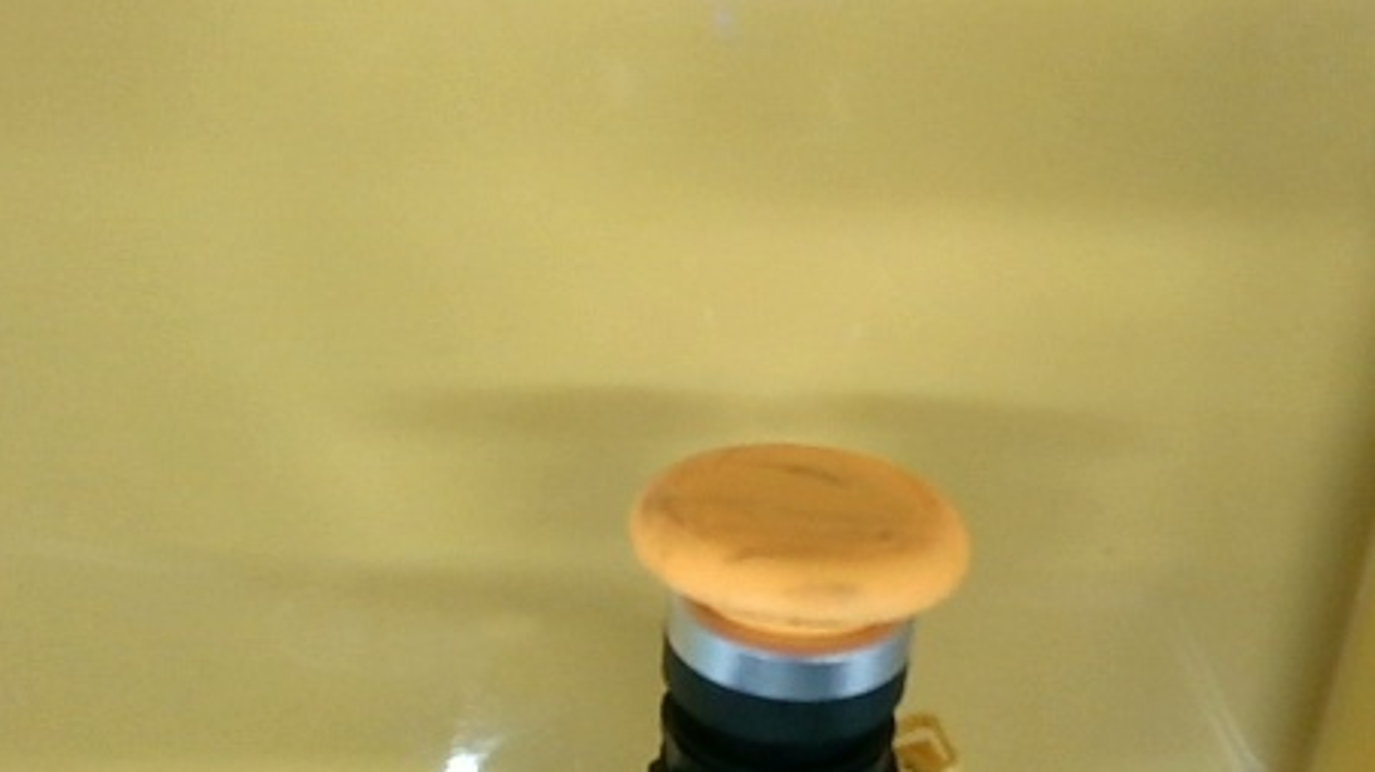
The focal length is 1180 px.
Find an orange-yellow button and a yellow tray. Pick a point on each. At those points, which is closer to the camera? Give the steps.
Orange-yellow button: pixel (813, 545), depth ≈ 13.0 cm
Yellow tray: pixel (1239, 150), depth ≈ 16.4 cm
Comparison: 13.0 < 16.4
Closer: orange-yellow button
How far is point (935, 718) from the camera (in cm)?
20.6
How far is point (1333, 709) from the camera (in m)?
0.211
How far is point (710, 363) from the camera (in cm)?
17.3
